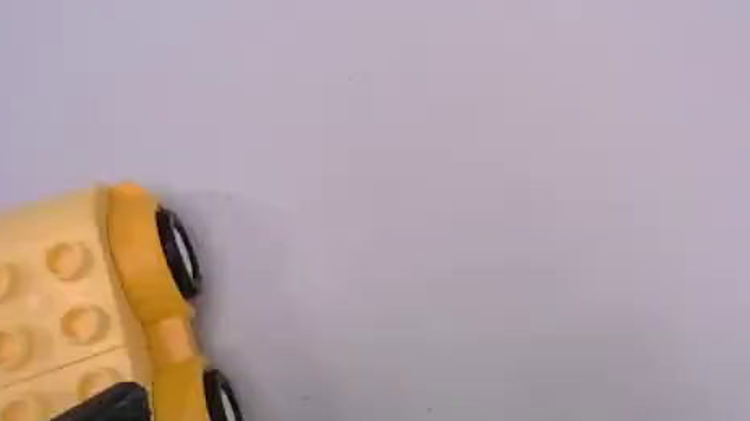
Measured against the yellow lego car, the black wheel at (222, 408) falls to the right in the image.
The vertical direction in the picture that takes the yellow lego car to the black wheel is down.
